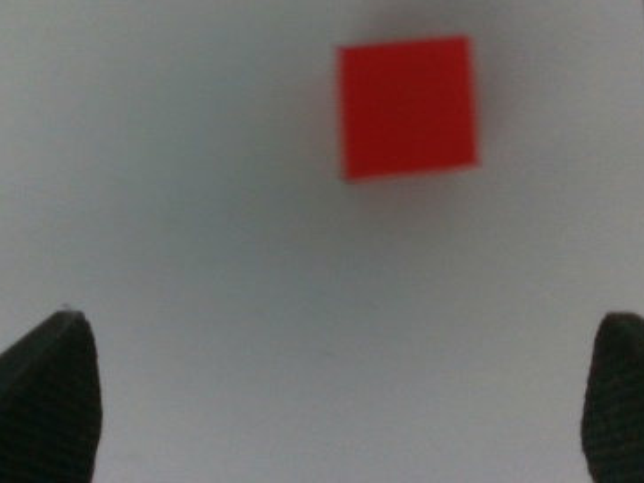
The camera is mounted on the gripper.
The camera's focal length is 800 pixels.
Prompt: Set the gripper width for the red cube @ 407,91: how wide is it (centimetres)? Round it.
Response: 5 cm

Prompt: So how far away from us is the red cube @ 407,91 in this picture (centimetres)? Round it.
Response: 30 cm

